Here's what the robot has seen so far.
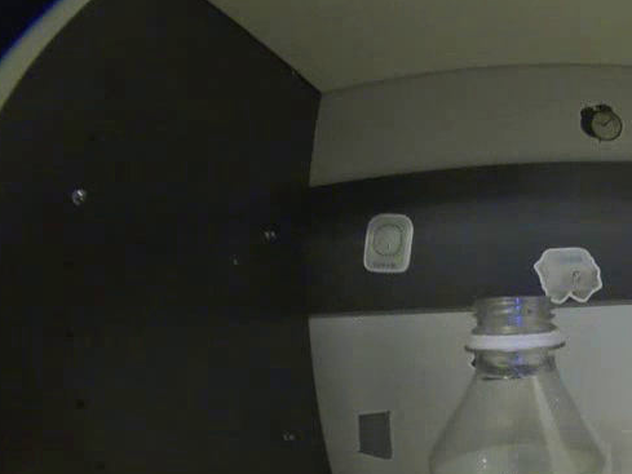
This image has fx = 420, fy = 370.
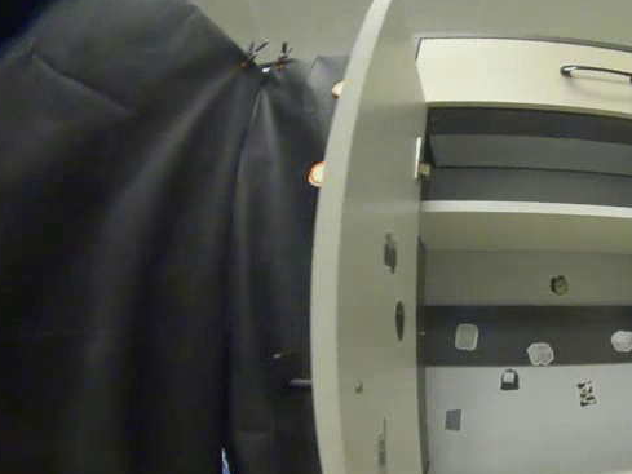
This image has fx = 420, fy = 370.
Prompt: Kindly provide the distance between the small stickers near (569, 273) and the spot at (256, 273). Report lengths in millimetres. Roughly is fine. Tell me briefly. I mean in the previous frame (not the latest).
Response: 206 mm or so.

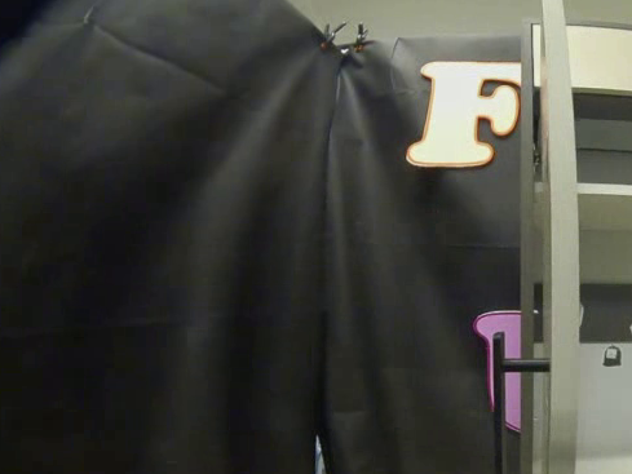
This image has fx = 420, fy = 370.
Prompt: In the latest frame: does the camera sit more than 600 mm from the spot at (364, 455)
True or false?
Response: True

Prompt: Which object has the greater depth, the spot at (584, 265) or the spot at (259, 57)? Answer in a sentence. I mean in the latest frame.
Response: My answer is the spot at (259, 57).

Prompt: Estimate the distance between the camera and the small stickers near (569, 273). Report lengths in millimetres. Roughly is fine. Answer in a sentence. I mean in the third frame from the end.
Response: It's 227 mm away.

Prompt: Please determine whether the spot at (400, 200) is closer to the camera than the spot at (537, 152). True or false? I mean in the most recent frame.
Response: False

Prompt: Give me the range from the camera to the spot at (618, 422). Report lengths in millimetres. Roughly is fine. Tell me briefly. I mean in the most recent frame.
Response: 485 mm or so.

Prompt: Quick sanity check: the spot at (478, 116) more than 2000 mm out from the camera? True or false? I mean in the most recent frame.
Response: False

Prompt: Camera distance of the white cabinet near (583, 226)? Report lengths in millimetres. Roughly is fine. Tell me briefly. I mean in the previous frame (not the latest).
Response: Roughly 457 mm from the viewpoint.

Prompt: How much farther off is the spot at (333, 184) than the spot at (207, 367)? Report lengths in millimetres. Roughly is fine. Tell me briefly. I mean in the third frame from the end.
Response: About 105 mm.

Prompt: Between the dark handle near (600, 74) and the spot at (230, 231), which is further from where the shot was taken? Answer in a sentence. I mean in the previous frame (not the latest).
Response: That would be the spot at (230, 231).

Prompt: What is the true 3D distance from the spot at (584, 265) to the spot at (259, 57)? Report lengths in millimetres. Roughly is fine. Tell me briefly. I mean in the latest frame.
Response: approx 717 mm

